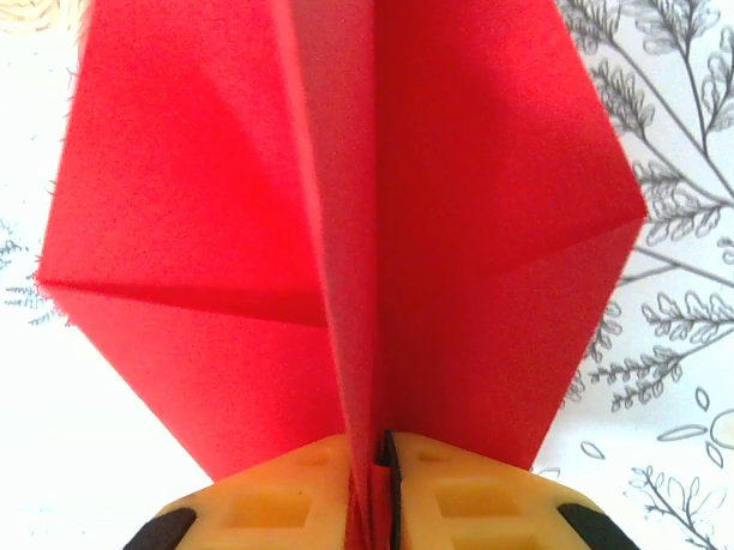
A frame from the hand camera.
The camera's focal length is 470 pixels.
<question>How long would a straight line from pixel (409, 388) to pixel (705, 28) be? Measure in cm.</question>
<answer>That's roughly 8.3 cm.</answer>
<question>How long would a straight line from pixel (109, 156) to pixel (674, 312) be? Measure in cm.</question>
<answer>That's roughly 10.7 cm.</answer>
<question>How long would a straight line from pixel (543, 247) to pixel (53, 538) be? Measure in cm.</question>
<answer>That's roughly 14.2 cm.</answer>
<question>Which one is deeper in the image, pixel (53, 538) or pixel (172, 61)?</question>
<answer>Pixel (53, 538) sits farther back.</answer>
<question>Can you tell how far pixel (109, 156) is from the camera? Measure in cm.</question>
<answer>I'd estimate 7.7 cm.</answer>
<question>How far does the camera sit from pixel (705, 28)? Measure in cm.</question>
<answer>It's roughly 8.1 cm from the lens.</answer>
<question>Can you tell how far pixel (543, 247) is from the camera? Measure in cm.</question>
<answer>Roughly 8.2 cm.</answer>
<question>camera to pixel (409, 388) distance pls
Measure in cm.</question>
<answer>It's 8.8 cm away.</answer>
